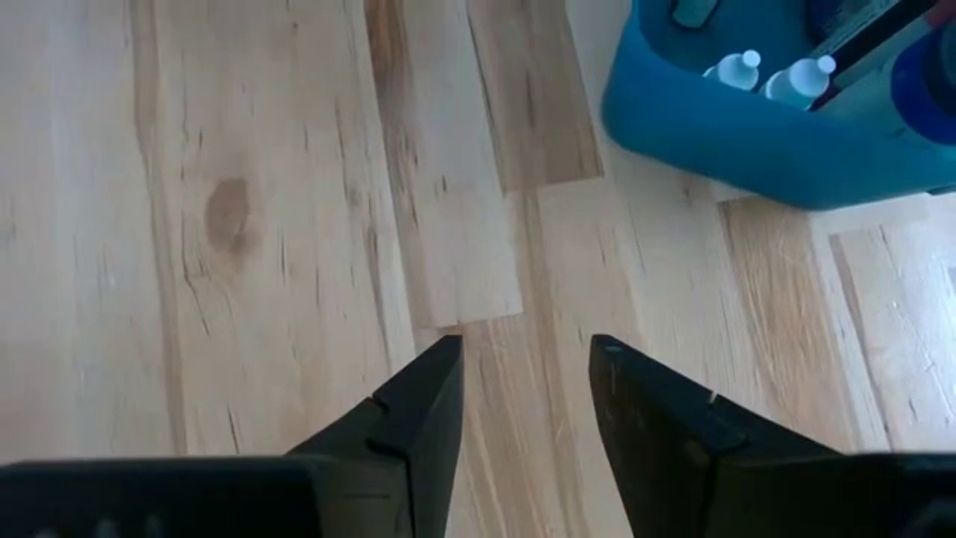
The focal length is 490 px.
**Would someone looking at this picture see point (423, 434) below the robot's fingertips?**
Yes

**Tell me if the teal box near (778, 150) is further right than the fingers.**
Yes

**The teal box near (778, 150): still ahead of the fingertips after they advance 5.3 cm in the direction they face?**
Yes

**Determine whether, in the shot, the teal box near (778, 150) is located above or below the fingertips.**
Above

